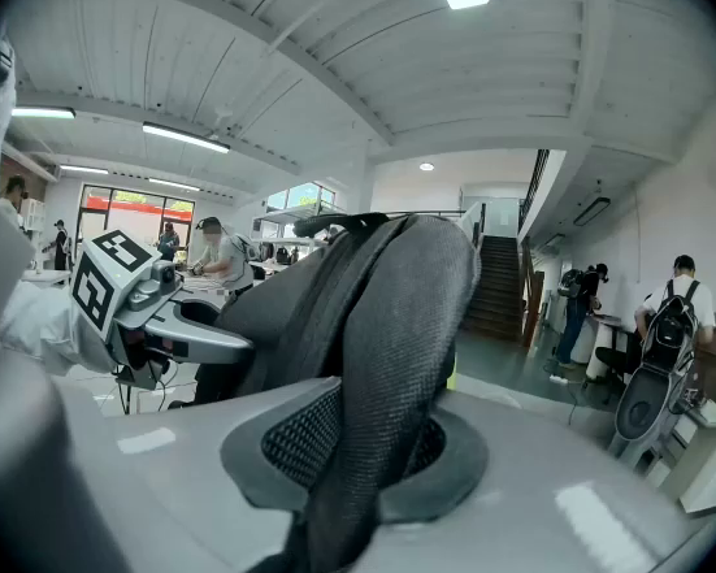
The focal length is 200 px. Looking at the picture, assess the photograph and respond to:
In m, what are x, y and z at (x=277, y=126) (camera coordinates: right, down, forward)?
(-1.057, -2.081, 2.010)

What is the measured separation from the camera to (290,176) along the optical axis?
11.322ft

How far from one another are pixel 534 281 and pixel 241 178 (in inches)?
248.16

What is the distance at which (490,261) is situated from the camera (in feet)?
15.893

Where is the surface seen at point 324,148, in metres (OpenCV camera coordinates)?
(-0.507, -2.059, 2.535)

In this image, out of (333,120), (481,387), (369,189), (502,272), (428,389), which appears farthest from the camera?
(502,272)

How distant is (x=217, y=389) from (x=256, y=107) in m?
2.773

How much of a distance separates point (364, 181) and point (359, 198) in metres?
0.254

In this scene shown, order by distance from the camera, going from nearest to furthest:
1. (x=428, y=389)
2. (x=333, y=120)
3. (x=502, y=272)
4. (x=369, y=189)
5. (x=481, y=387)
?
(x=428, y=389)
(x=481, y=387)
(x=333, y=120)
(x=369, y=189)
(x=502, y=272)

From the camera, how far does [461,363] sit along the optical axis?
82.76 inches

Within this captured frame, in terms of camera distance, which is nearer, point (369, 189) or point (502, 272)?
point (369, 189)

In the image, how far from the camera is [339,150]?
8.317ft

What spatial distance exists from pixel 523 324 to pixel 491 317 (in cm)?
63.0

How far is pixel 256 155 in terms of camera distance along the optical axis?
255.4 centimetres

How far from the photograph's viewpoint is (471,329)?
3.408 metres

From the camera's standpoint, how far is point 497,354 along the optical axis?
2.394 meters

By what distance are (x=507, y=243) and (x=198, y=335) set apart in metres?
7.256

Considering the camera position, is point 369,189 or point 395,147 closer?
point 395,147

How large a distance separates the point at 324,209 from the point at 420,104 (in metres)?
1.546

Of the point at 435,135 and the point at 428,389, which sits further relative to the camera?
the point at 435,135

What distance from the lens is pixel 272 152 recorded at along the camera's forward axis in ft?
8.804

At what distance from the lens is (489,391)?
1488 millimetres

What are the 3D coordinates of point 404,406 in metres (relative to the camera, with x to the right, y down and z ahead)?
(0.021, 0.055, 0.081)
